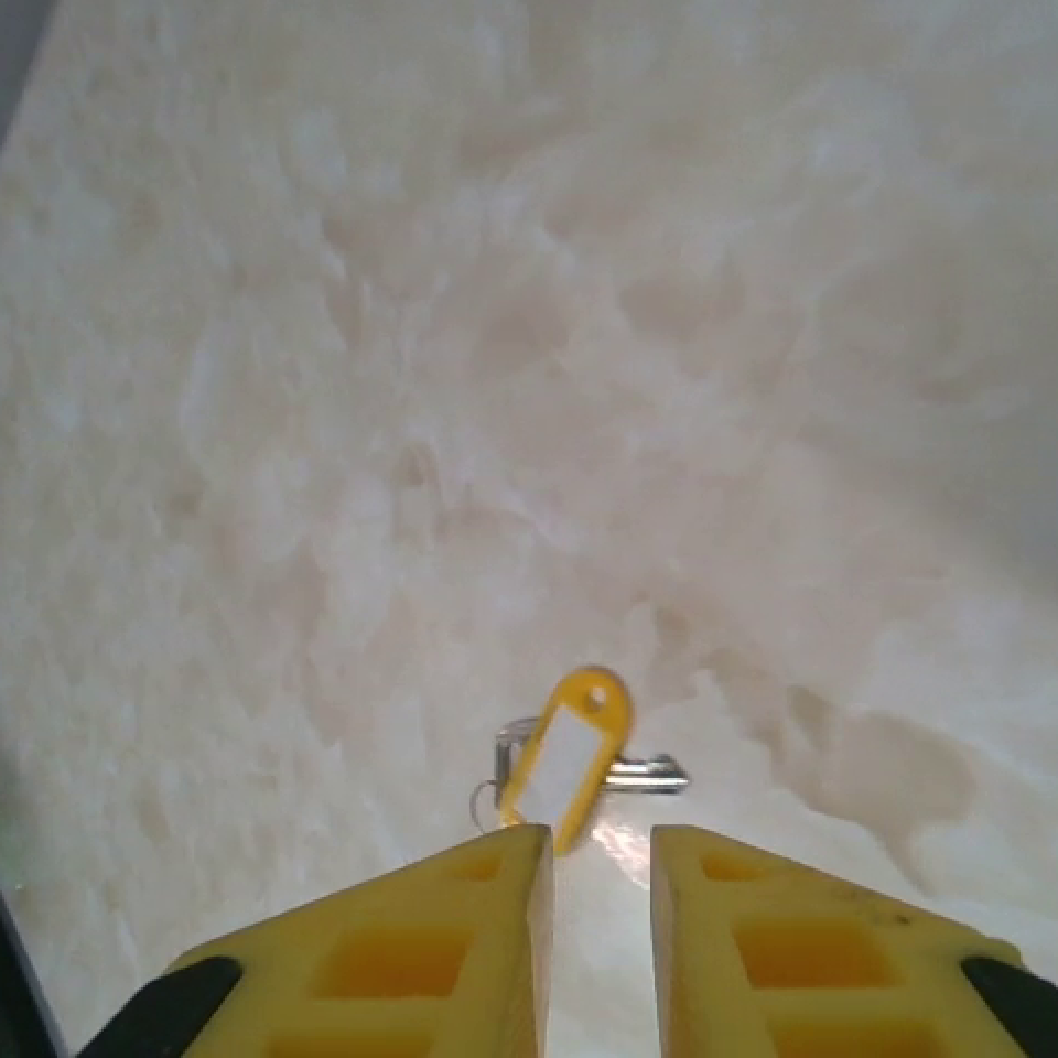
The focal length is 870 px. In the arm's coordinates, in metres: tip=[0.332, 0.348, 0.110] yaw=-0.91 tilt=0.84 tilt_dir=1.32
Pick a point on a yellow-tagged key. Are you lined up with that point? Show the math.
Yellow-tagged key: at (585, 726)
Where the gripper would land if lowered straight down: (871, 787)
Error right in the picture ≈ -0.067 m
Error up in the picture ≈ 0.010 m
Picture right, in the arm's axes = (cos(yaw), sin(yaw)) = (cos(-0.91), sin(-0.91)) = (0.614, -0.790)
Picture up, in the arm's axes = (-sin(yaw), cos(yaw)) = (0.790, 0.614)
Move = error right × picture right + error up × picture up = -0.067 × (0.614, -0.790) + 0.010 × (0.790, 0.614) = (-0.033, 0.059) m
Goal = tip + move = (0.332, 0.348) + (-0.033, 0.059) = (0.299, 0.407) m
Length of the move = √((-0.033)² + 0.059²) = 0.068 m
Lined up (within 0.02 m)? 0.068 ≥ 0.02, so no
